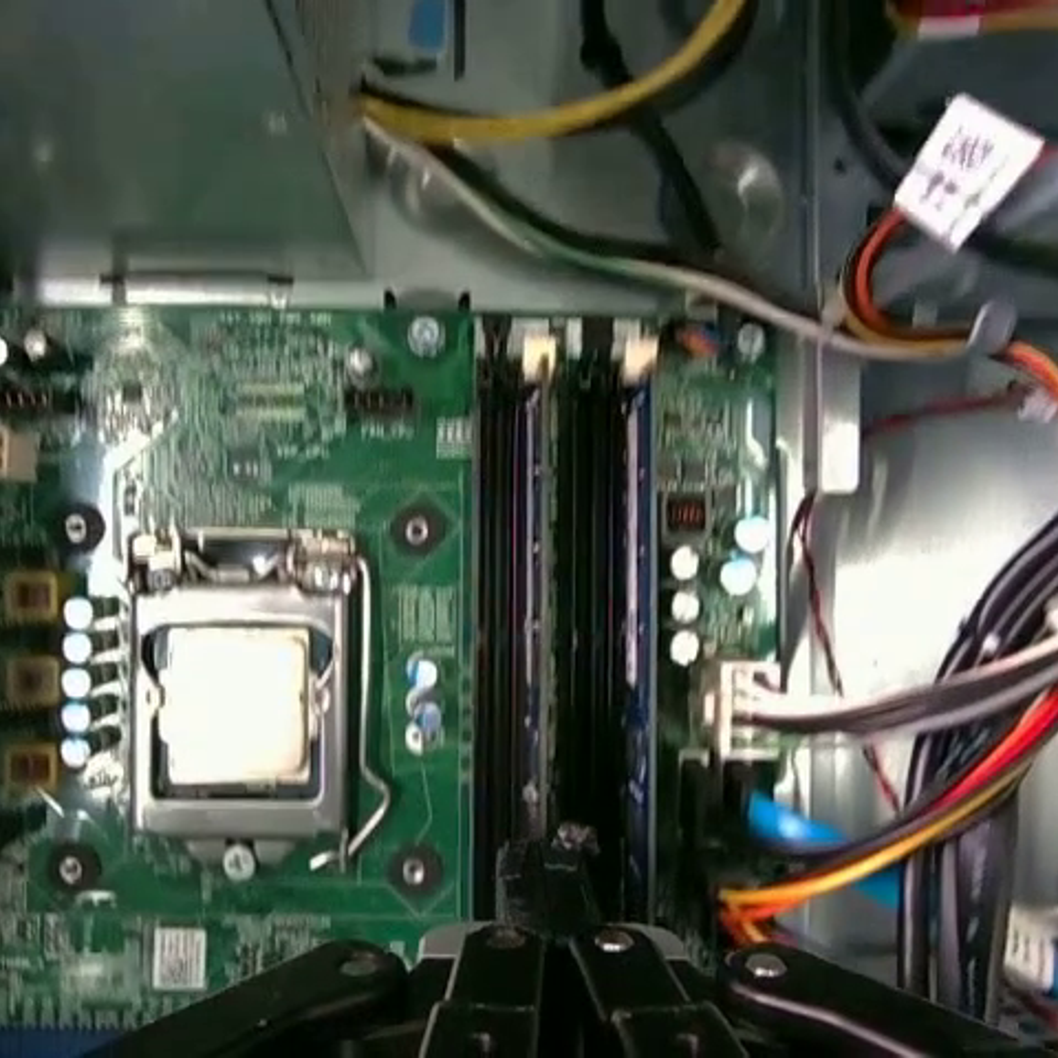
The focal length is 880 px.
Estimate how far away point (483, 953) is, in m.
0.104
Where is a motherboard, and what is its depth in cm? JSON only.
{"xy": [208, 627], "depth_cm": 18.9}
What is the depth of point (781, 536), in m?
0.205
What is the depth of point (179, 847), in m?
0.192
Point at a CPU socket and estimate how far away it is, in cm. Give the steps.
Position in the image: (236, 743)
Opposite edges: (239, 837), (243, 533)
Apparent size = √((243 − 239)² + (837 − 533)²) = 304 px
True size ≈ 6.6 cm
Distance = focal length × true size ÷ apparent size = 880 × 6.6 ÷ 304 = 19.1 cm
